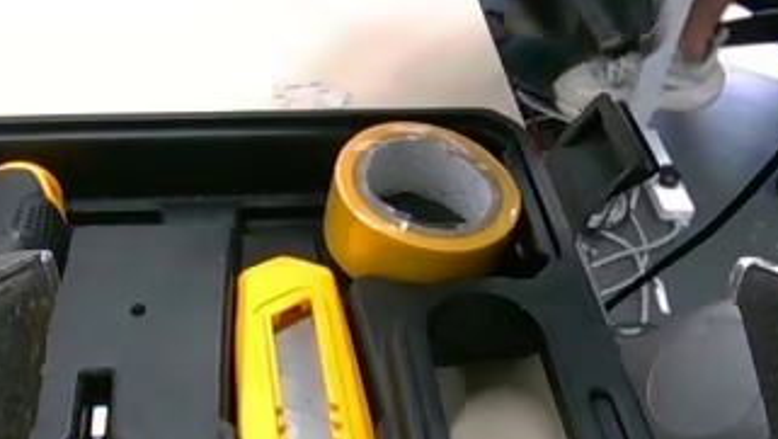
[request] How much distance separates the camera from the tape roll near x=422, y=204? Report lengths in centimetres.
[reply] 24.6 cm.
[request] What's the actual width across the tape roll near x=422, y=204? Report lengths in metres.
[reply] 0.045 m.
